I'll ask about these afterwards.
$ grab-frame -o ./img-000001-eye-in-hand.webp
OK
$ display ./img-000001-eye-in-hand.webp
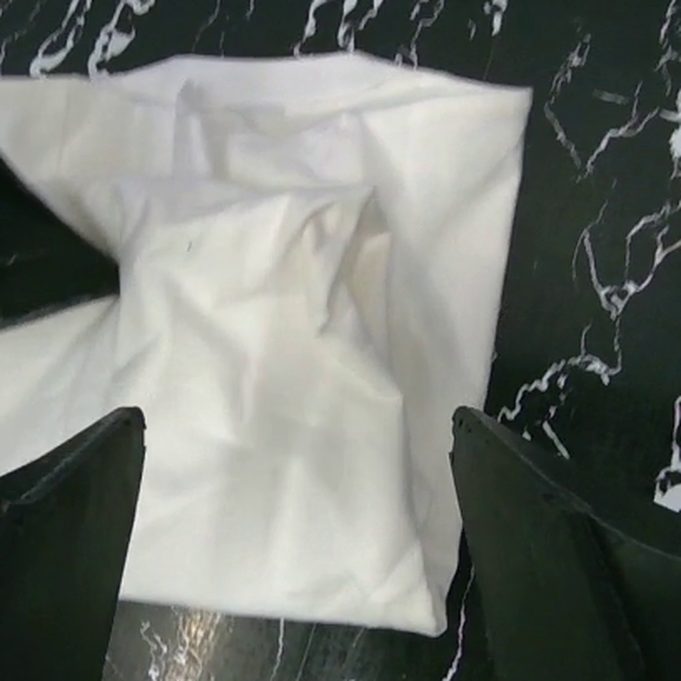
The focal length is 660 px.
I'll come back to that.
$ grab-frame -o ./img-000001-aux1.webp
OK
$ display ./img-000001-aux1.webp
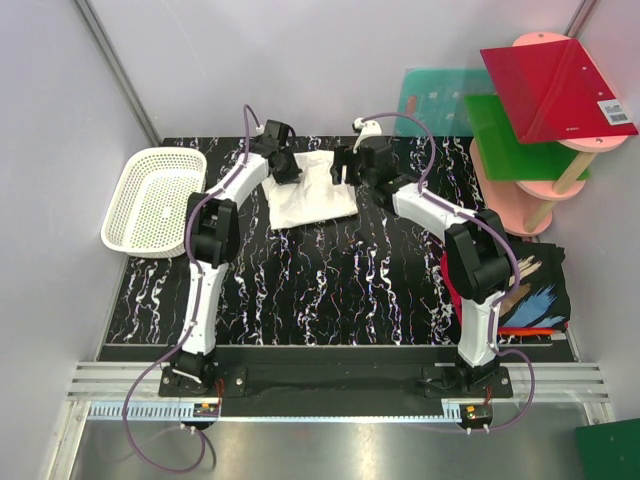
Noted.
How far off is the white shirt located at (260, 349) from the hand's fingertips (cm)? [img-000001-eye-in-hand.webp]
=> 9.8
